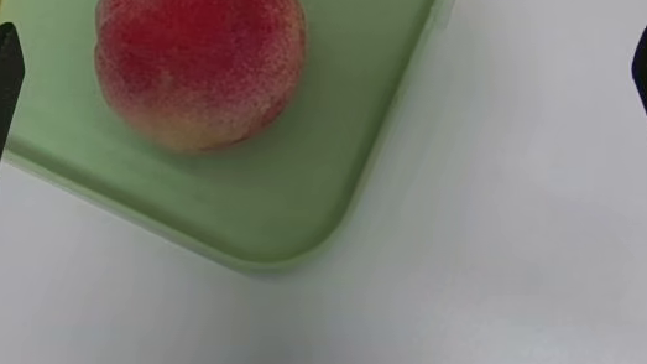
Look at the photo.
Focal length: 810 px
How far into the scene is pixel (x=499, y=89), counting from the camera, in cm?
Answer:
About 30 centimeters.
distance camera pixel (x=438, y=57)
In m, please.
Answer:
The camera is 0.30 meters from pixel (x=438, y=57).
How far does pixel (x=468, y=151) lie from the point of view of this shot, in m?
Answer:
The camera is 0.30 meters from pixel (x=468, y=151).
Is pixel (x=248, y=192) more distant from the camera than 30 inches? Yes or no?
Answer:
no
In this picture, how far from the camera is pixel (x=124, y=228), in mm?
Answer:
Close to 305 millimeters.
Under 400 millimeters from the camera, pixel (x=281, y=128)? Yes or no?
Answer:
yes
